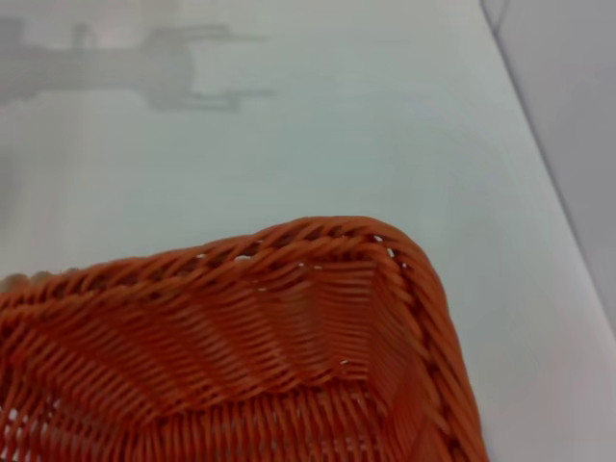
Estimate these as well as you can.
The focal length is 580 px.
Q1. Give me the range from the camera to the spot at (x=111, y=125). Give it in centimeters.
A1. Depth: 40.3 cm.

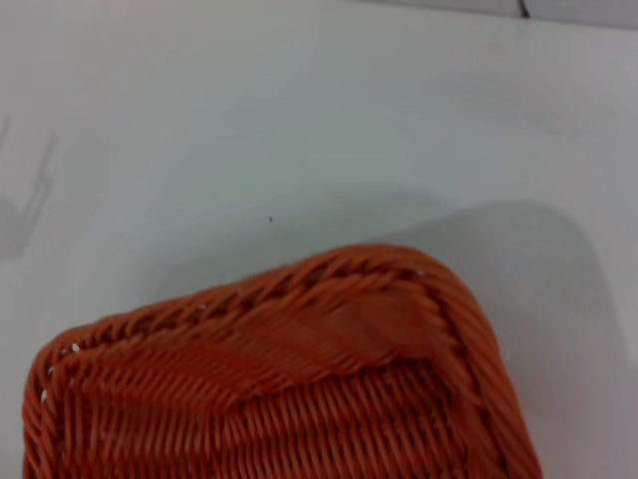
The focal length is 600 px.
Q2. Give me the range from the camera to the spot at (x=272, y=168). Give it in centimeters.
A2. Depth: 33.1 cm.

